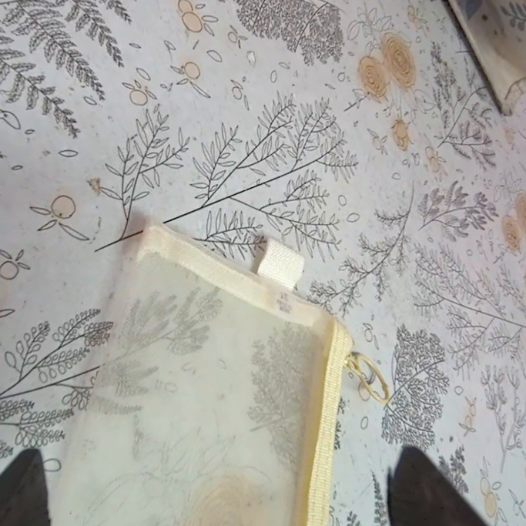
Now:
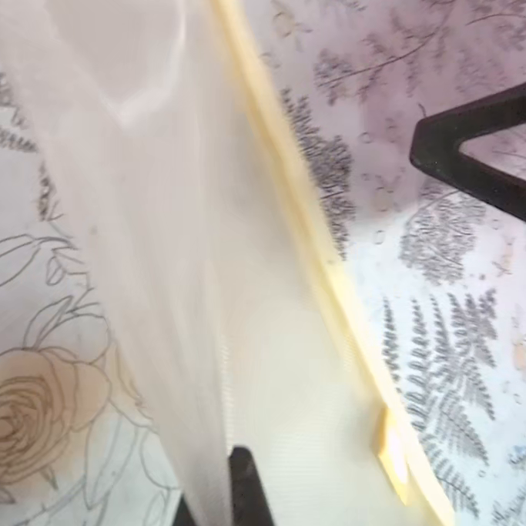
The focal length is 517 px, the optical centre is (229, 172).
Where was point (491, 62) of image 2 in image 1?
[442, 254]
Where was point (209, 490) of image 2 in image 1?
moved
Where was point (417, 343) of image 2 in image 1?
hidden
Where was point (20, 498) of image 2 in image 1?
out of view
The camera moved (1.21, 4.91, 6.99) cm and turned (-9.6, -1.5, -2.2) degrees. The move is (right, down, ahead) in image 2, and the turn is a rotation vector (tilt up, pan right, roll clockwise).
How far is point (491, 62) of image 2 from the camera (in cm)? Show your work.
In image 1: (442, 254)
Lens distortion: small, but non-square pixels can throw off triangulation
Depth by eye ≈ 25.0 cm
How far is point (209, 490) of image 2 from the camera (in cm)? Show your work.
In image 1: it moved, so can't triangulate
Depth by eye ≈ 8.2 cm
